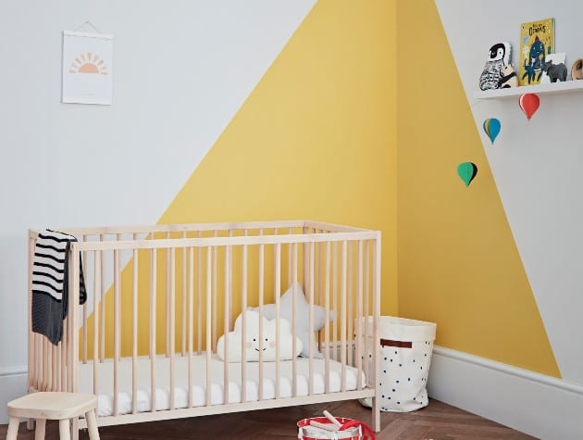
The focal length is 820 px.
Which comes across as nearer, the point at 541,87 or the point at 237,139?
the point at 541,87

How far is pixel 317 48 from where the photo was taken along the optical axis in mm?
3957

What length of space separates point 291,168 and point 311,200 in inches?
7.4

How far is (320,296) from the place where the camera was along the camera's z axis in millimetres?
3750

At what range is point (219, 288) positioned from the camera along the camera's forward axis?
3.73m

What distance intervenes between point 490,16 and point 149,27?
57.7 inches

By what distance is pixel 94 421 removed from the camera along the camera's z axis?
2594 mm

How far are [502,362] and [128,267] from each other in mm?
1649

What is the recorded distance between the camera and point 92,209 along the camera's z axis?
349cm

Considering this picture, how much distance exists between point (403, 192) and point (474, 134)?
0.61 metres

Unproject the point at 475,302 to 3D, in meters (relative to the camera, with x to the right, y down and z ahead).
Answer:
(0.80, 0.36, 3.61)

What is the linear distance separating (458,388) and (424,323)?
328mm

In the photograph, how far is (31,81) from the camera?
3.36 metres

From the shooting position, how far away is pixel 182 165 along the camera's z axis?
12.1 ft

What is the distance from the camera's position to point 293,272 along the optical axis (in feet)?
10.4

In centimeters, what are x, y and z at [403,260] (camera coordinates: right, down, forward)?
(56, 20, 411)

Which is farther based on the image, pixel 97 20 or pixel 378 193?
pixel 378 193

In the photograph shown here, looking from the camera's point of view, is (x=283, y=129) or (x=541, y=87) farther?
(x=283, y=129)

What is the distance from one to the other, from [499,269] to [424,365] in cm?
54

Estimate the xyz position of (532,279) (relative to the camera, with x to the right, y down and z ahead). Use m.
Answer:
(0.96, 0.24, 3.30)

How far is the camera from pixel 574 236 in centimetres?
309
